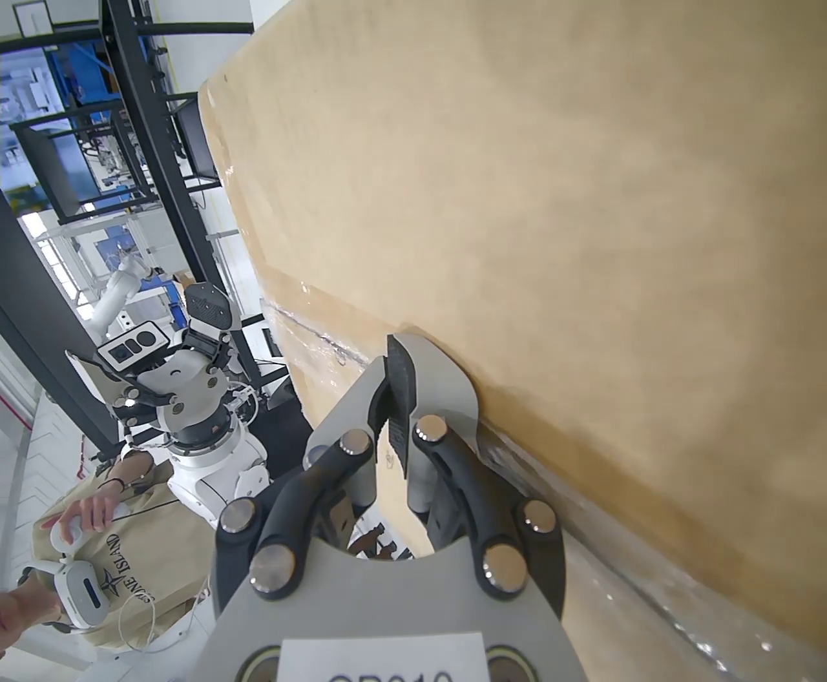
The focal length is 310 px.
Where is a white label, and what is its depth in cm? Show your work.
Location: (435, 657)
Edges: (280, 657), (485, 657)
Apparent size = 485 - 280 = 205 px
True size: about 3.1 cm
Depth = focal length * true size / apparent size = 310 * 3.1 / 205 = 4.7 cm
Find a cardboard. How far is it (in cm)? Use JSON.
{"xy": [452, 157], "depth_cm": 6.6}
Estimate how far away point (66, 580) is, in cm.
62.3
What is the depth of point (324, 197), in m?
0.11
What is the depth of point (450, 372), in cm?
9.2
